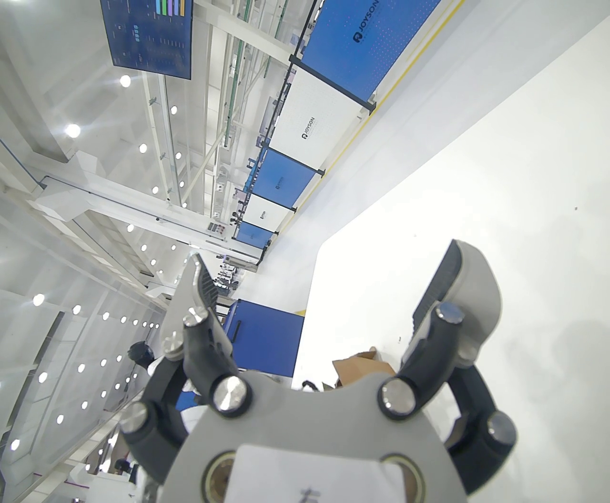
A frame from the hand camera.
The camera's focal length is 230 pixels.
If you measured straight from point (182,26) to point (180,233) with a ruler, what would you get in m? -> about 3.38 m
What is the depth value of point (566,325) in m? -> about 0.23 m
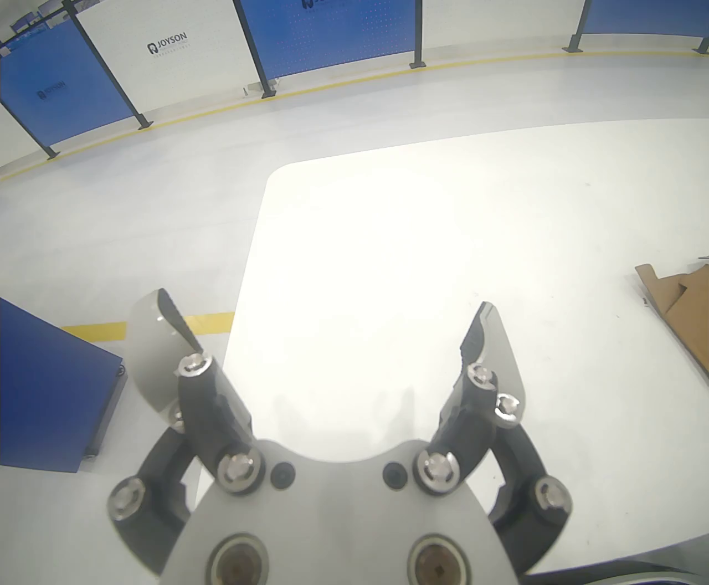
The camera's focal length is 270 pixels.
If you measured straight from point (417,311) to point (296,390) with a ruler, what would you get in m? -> about 0.16 m
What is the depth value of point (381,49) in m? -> about 2.42 m
